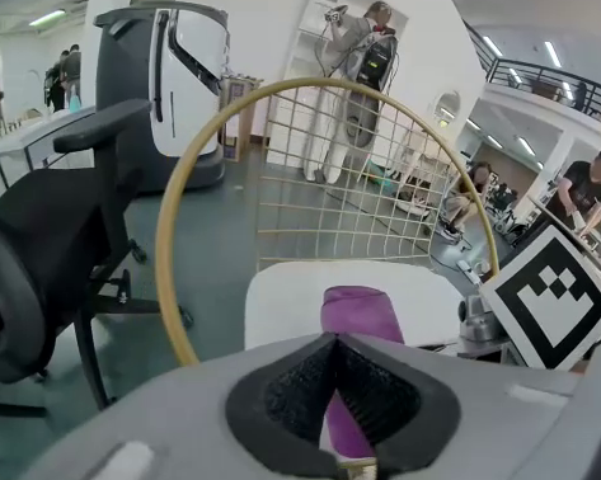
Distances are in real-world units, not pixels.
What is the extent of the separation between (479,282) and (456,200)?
0.948m

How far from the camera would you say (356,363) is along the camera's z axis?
0.269 ft

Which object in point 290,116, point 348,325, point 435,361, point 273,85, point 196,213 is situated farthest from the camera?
point 290,116

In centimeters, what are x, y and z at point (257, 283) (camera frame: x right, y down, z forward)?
(-5.6, 5.5, 24.2)

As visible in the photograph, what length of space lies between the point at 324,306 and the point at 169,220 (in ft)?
0.497

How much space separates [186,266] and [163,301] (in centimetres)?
74.8

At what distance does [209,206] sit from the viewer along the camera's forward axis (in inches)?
42.73

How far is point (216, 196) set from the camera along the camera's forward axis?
46.24 inches

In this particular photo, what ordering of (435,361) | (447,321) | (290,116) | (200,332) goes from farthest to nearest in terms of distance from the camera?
1. (290,116)
2. (200,332)
3. (447,321)
4. (435,361)

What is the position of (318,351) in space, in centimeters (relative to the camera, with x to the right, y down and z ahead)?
(0.7, 5.4, 8.6)

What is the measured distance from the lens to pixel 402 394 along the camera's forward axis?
55mm

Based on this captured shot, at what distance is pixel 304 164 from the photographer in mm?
1670

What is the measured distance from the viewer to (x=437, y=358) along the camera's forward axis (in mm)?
63

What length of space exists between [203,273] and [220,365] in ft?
2.565

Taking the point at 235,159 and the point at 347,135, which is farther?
the point at 235,159

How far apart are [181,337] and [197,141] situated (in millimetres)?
157

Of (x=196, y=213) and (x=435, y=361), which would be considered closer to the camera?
(x=435, y=361)

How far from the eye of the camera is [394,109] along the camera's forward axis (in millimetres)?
1840

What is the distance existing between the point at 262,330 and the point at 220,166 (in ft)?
4.040

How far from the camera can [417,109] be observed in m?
1.864

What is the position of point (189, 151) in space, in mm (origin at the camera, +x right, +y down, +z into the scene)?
(-96, -75, 150)

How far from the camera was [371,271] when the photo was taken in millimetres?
340
